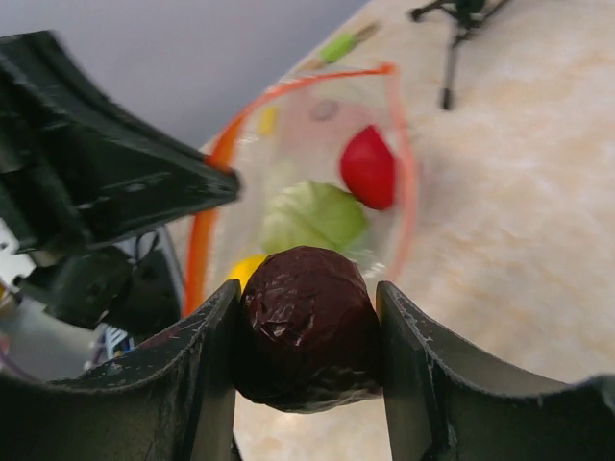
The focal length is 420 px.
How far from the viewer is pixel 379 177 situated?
366 mm

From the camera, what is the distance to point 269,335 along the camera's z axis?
0.113 meters

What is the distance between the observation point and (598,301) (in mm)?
286

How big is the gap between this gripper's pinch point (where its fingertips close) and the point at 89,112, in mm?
139

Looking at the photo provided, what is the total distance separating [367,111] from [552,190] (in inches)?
9.68

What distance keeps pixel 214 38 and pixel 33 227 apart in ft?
1.756

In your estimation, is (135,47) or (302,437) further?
(135,47)

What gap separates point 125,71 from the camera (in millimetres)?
626

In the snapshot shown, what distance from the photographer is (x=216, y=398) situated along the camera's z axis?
9.5 cm

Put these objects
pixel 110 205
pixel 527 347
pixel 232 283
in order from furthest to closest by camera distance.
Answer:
pixel 527 347
pixel 110 205
pixel 232 283

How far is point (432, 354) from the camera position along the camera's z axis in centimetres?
8.1

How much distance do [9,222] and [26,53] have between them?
7.5 cm

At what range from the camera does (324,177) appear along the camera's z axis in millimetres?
497

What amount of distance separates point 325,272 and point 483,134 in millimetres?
354

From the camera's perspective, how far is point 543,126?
37.9 centimetres

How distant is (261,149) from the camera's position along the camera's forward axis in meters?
0.590

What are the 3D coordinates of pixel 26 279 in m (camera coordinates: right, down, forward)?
(-0.266, 0.046, 0.402)

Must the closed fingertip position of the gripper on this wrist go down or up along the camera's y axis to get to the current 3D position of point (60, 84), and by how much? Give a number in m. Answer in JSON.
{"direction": "up", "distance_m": 0.088}

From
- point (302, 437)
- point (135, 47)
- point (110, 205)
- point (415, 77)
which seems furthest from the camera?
point (135, 47)

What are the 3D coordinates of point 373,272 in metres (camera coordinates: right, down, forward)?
(0.063, 0.040, 0.393)

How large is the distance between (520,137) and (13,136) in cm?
39.0

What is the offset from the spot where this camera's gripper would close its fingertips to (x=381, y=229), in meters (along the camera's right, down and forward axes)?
(0.073, -0.023, 0.266)

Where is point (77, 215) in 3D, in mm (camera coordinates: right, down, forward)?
(-112, -7, 207)

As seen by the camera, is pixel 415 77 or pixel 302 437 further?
pixel 415 77

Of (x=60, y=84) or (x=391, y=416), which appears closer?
(x=391, y=416)

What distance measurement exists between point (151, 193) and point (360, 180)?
20.5 centimetres

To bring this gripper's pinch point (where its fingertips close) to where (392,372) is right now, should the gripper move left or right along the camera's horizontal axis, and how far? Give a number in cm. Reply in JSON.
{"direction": "right", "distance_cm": 2.0}
